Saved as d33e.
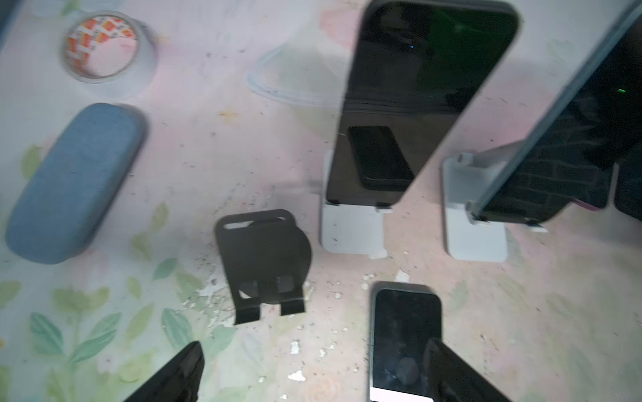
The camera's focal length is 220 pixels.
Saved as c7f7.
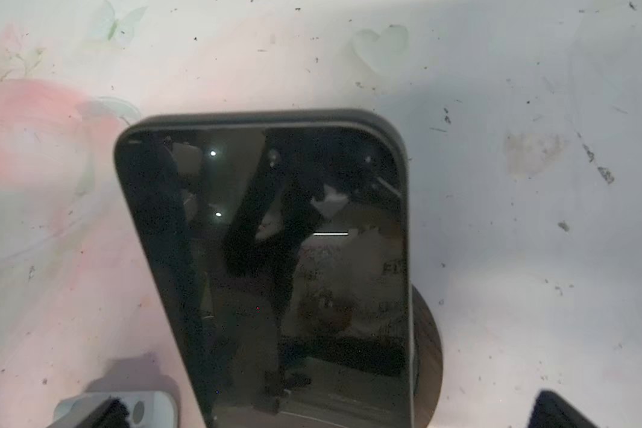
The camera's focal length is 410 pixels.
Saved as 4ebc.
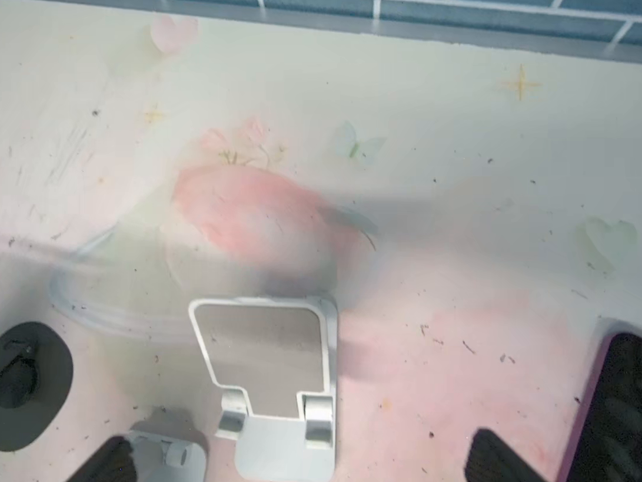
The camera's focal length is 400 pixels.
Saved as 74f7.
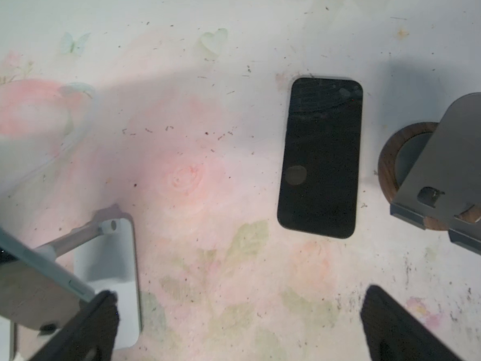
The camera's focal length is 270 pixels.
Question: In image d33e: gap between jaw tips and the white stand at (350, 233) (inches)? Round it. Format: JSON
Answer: {"answer_in": 6}

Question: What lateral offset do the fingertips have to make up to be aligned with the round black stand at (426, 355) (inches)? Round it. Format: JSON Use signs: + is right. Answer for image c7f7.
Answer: {"right_in": 2}

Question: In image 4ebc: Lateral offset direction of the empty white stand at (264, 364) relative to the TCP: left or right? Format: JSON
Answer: {"answer": "left"}

